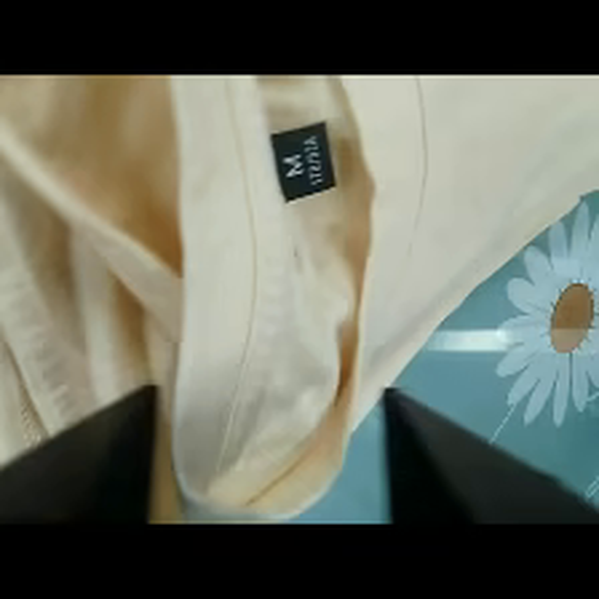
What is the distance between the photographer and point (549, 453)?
35.5 cm

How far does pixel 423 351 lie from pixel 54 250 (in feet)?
0.55

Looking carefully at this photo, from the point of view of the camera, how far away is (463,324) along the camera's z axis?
29.5cm

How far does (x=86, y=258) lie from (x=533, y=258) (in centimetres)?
22.1

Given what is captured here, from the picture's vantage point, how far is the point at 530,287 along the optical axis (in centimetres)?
31.7

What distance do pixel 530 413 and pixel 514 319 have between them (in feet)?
0.19

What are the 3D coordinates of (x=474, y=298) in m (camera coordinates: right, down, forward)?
(0.090, -0.005, 0.295)

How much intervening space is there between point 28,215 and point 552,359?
0.897 ft

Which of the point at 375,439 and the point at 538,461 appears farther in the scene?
the point at 538,461

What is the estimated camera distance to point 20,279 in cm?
18.1

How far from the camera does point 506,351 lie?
317 millimetres

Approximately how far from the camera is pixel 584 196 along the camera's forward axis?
1.069ft

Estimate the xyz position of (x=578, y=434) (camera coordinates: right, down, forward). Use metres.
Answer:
(0.172, 0.071, 0.368)

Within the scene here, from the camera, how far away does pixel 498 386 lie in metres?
0.32

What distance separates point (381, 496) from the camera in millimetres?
287

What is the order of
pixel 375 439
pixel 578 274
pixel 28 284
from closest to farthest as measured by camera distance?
pixel 28 284 < pixel 375 439 < pixel 578 274

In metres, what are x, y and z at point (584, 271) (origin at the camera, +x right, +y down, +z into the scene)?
(0.161, -0.020, 0.340)

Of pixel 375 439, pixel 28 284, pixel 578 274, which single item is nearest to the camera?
pixel 28 284

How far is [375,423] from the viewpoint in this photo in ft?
0.90

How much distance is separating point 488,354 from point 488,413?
0.03 meters

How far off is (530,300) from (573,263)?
0.118ft

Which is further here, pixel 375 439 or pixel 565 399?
pixel 565 399

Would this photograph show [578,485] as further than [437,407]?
Yes
